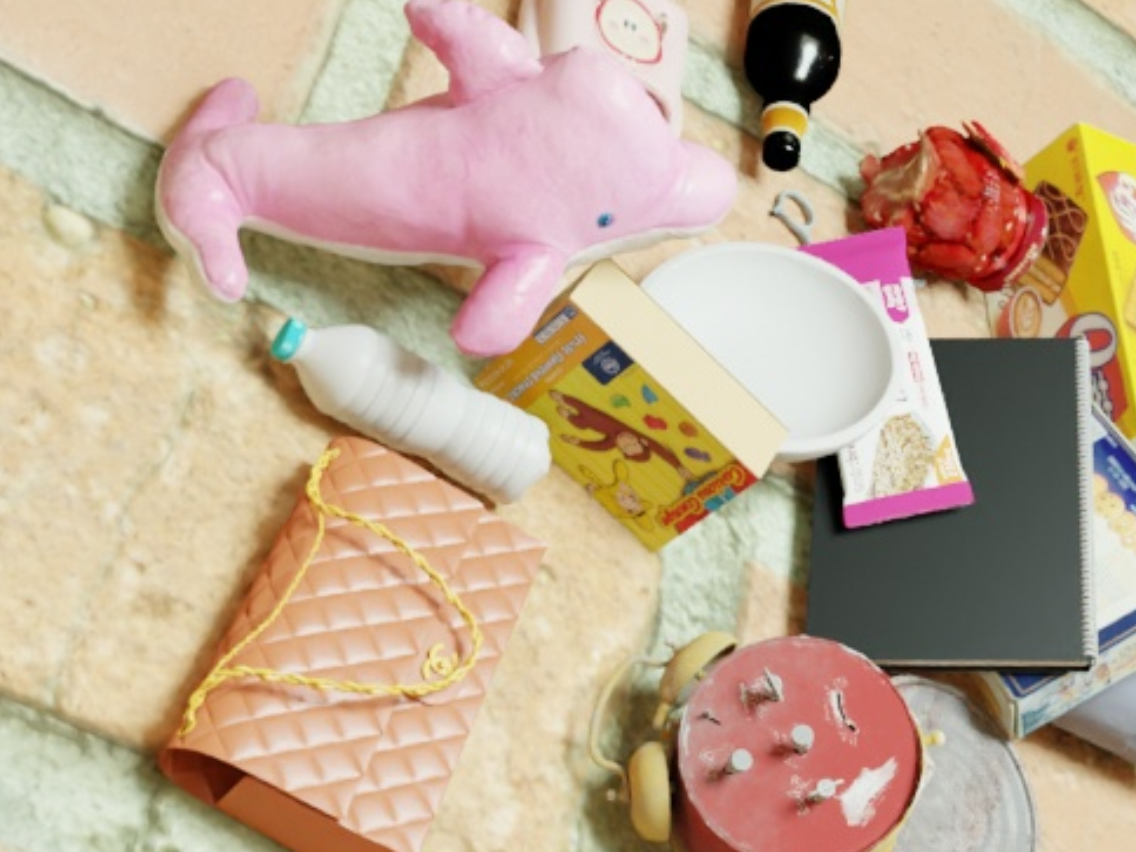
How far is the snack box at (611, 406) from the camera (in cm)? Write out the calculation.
Opposite edges: (543, 315), (728, 502)
True size ≈ 12.9 cm
Apparent size = sqrt((728 - 543)^2 + (502 - 315)^2) = 263 px
Focal length ≈ 2150 px
Distance = focal length * true size / apparent size = 2150 * 12.9 / 263 = 105.5 cm
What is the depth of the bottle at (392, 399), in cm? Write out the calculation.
Opposite edges: (273, 334), (547, 473)
True size ≈ 14.3 cm
Apparent size = sqrt((547 - 273)^2 + (473 - 334)^2) = 307 px
Distance = focal length * true size / apparent size = 2150 * 14.3 / 307 = 100.1 cm
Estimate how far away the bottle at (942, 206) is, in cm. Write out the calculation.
Opposite edges: (866, 156), (1001, 291)
True size ≈ 11.7 cm
Apparent size = sqrt((1001 - 866)^2 + (291 - 156)^2) = 191 px
Distance = focal length * true size / apparent size = 2150 * 11.7 / 191 = 131.7 cm
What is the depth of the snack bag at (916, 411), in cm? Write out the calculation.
Opposite edges: (852, 234), (909, 517)
True size ≈ 16.0 cm
Apparent size = sqrt((909 - 852)^2 + (517 - 234)^2) = 289 px
Distance = focal length * true size / apparent size = 2150 * 16.0 / 289 = 119.0 cm
